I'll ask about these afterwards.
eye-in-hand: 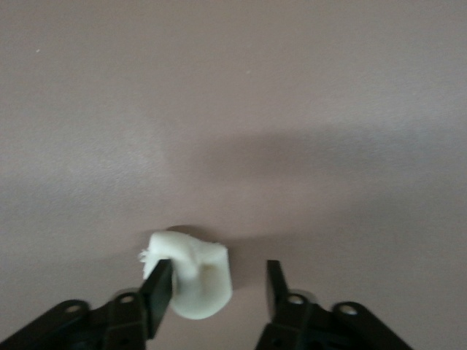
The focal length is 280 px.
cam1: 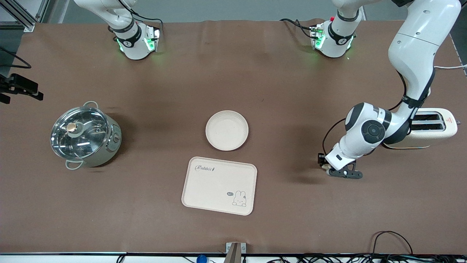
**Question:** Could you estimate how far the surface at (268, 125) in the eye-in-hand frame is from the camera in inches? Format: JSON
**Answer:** {"result_in": 7.0}

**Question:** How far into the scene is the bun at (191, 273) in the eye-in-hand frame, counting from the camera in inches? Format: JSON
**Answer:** {"result_in": 5.9}

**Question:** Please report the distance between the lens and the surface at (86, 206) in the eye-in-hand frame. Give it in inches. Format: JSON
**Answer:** {"result_in": 7.0}

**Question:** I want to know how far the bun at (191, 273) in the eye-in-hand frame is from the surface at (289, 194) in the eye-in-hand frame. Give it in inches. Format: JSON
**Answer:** {"result_in": 3.0}

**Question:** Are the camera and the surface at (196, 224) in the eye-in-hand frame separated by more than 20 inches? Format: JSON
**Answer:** {"result": false}

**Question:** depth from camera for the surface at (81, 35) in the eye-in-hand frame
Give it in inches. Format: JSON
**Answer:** {"result_in": 6.7}

